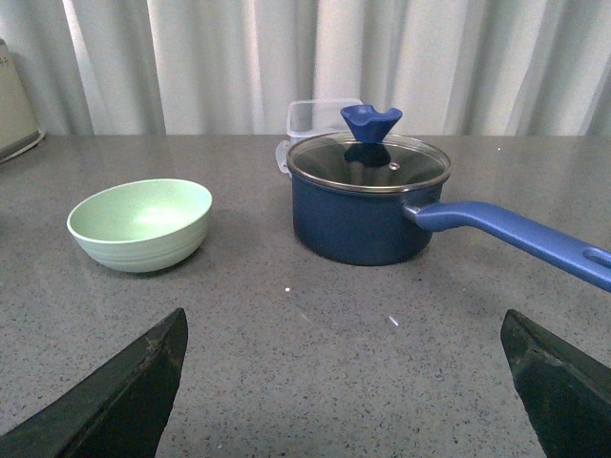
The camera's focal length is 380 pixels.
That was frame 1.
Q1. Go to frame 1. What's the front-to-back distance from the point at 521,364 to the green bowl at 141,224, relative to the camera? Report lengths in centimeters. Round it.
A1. The gap is 34 centimetres.

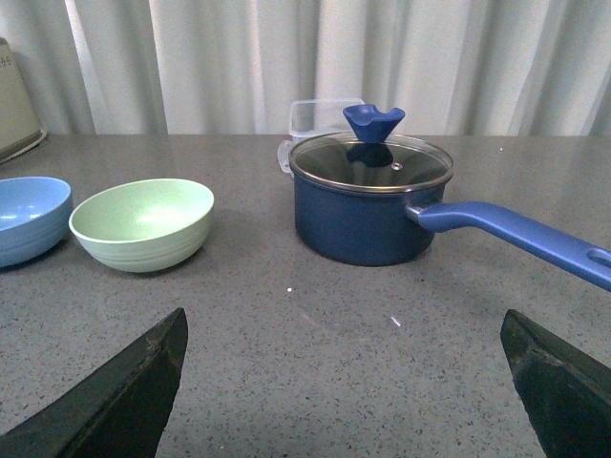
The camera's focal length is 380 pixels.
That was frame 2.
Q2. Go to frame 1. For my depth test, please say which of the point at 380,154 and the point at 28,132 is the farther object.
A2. That's the point at 28,132.

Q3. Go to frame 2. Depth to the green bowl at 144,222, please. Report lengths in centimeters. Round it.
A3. Looks like 44 centimetres.

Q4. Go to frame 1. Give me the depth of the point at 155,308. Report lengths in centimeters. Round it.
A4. Around 33 centimetres.

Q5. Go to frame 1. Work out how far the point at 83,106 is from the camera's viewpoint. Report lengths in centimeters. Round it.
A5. The depth is 77 centimetres.

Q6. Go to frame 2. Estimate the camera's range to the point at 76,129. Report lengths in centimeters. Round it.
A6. The camera is 81 centimetres from the point at 76,129.

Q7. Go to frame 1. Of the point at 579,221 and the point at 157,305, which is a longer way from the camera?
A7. The point at 579,221 is the farther one.

